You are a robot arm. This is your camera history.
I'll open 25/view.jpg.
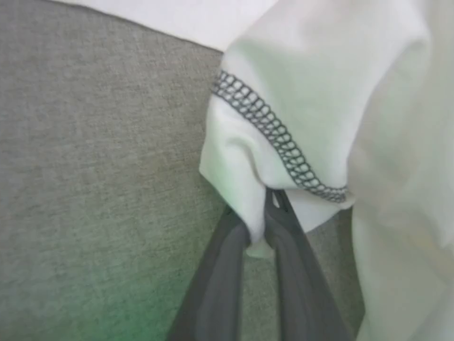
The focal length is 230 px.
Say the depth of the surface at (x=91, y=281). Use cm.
approximately 8.5 cm

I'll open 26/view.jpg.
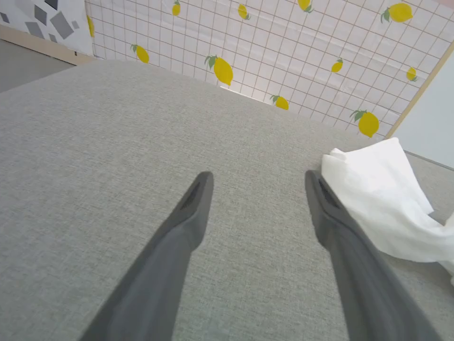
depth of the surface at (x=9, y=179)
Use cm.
approximately 18.9 cm

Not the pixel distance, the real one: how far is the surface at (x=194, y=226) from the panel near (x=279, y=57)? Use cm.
approximately 82.9 cm

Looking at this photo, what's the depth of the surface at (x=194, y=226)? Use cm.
approximately 8.6 cm

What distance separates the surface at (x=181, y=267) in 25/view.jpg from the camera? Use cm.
approximately 9.2 cm

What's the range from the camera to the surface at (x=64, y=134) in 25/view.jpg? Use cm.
approximately 9.3 cm

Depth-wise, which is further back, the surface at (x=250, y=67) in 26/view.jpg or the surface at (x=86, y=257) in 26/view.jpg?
the surface at (x=250, y=67) in 26/view.jpg

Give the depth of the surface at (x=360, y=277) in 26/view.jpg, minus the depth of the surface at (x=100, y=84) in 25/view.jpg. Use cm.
-4.1 cm

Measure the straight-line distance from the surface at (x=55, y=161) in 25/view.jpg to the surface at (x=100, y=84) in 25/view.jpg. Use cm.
approximately 3.5 cm

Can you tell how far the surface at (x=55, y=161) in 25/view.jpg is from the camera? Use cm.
approximately 9.1 cm

